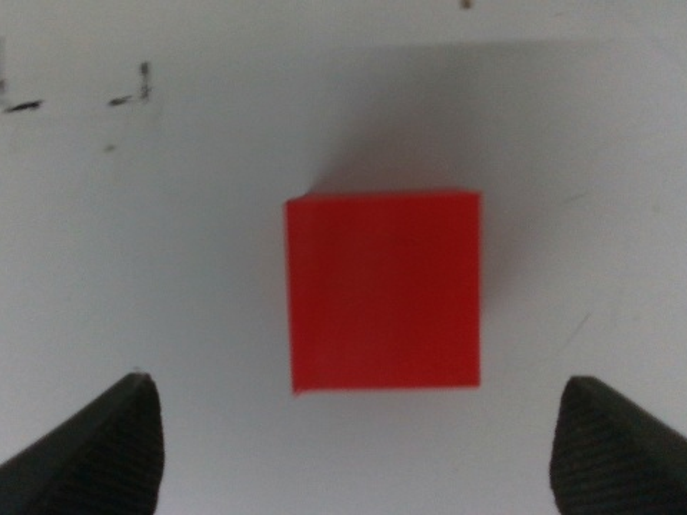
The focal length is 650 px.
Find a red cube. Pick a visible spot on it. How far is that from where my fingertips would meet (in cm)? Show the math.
Where the fingertips would meet: pixel (349, 435), depth ≈ 11.9 cm
Red cube: pixel (387, 292), depth ≈ 16.7 cm
Forward = object depth - fingertip depth = 16.7 - 11.9 = 4.8 cm
Right of the fingertips ≈ 1.3 cm
Down from the fingertips ≈ -2.4 cm
Straight-line distance = √(forward² + right² + down²) = √(4.8² + 1.3² + (-2.4)²) = 5.5 cm
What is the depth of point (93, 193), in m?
0.216
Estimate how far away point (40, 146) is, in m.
0.216
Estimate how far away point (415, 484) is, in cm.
21.9
